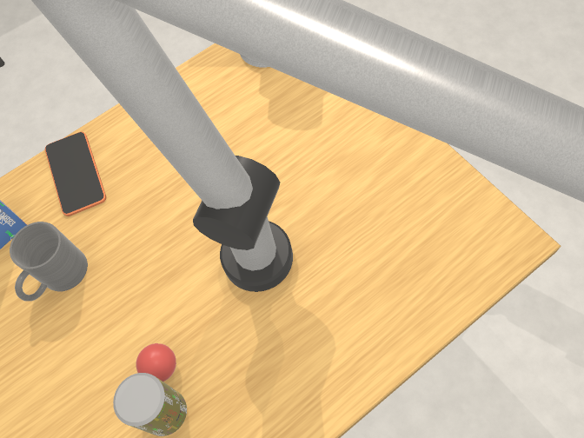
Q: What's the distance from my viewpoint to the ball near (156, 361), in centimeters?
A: 83.9
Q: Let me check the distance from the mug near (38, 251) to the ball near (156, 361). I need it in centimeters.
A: 28.6
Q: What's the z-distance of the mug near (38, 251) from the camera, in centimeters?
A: 95.6
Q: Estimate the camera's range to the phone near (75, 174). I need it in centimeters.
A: 104.6
